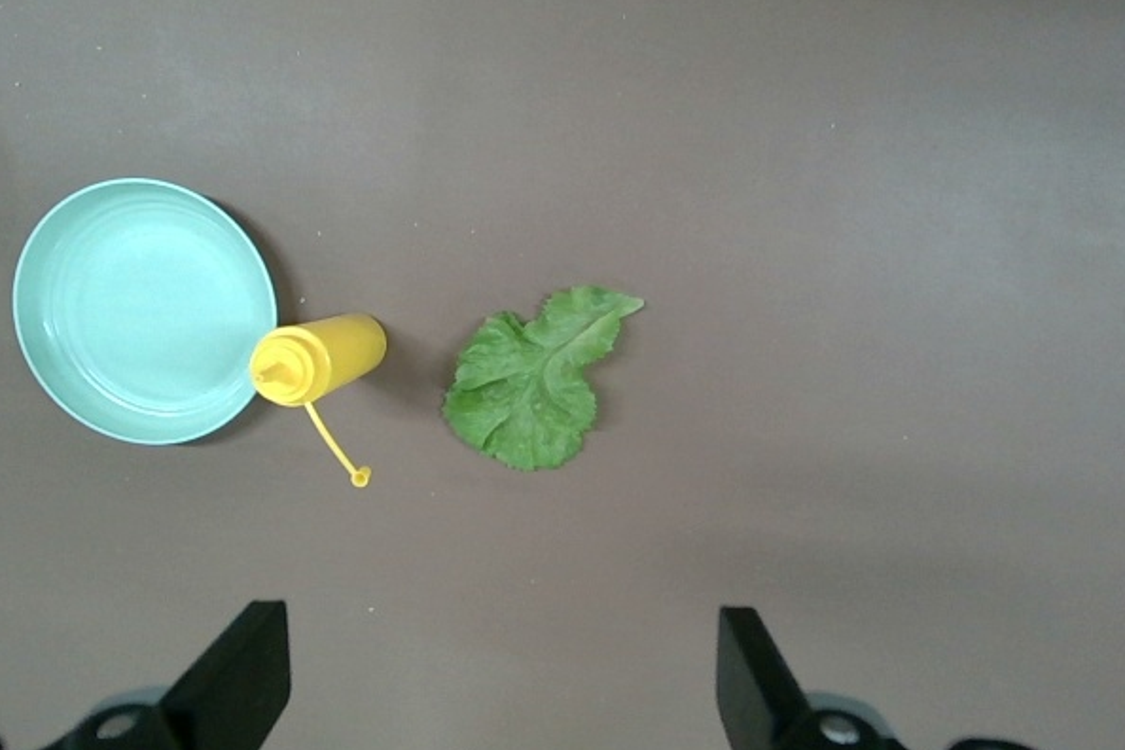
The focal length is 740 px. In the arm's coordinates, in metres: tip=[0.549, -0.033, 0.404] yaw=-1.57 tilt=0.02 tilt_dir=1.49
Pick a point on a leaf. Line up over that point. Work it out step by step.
Leaf: pixel (521, 398)
Spot straight below the gripper: (551, 376)
Error right in the picture ≈ -0.023 m
Error up in the picture ≈ -0.018 m
Picture right, in the arm's axes = (cos(yaw), sin(yaw)) = (cos(-1.57), sin(-1.57)) = (0.001, -1.000)
Picture up, in the arm's axes = (-sin(yaw), cos(yaw)) = (1.000, 0.001)
Move = error right × picture right + error up × picture up = -0.023 × (0.001, -1.000) + (-0.018) × (1.000, 0.001) = (-0.018, 0.023) m
New position = tip + move = (0.549, -0.033) + (-0.018, 0.023) = (0.531, -0.010) m
Distance to move = √((-0.018)² + 0.023²) = 0.029 m
Lined up before moving (within 0.02 m)? 0.029 ≥ 0.02, so no
